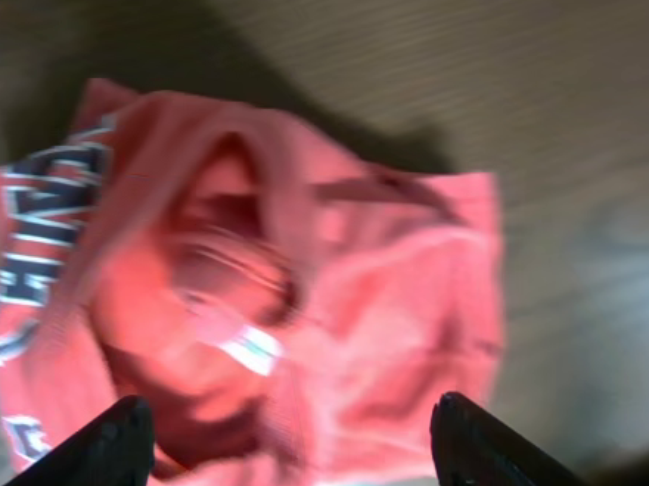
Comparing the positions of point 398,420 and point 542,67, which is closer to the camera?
point 398,420

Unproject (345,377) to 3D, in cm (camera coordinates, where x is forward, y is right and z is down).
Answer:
(20.7, 0.9, 5.8)

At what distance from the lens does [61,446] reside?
0.220ft

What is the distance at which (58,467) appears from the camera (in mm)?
61

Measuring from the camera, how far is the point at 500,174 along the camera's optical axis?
0.28m

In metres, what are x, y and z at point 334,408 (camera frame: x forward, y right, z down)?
(0.207, 0.004, 0.072)

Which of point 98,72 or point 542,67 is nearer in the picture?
point 98,72

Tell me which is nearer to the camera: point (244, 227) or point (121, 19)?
point (244, 227)

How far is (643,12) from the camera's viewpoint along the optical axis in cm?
29.7

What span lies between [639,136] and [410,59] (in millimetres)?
164

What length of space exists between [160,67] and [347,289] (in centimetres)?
13.1

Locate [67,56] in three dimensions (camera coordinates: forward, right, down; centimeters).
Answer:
(20.0, -11.2, -8.1)

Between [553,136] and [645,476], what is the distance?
258 millimetres

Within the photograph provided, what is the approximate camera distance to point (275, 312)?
0.574 feet

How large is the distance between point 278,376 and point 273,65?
145 mm

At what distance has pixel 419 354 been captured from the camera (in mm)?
225

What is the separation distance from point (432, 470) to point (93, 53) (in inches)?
10.04

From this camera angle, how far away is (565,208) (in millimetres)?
298

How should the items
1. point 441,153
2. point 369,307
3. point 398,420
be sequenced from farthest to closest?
point 441,153
point 398,420
point 369,307

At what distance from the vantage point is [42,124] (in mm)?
200

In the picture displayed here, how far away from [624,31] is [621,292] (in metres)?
0.16

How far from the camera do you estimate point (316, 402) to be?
198mm

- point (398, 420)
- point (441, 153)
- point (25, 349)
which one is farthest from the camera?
point (441, 153)
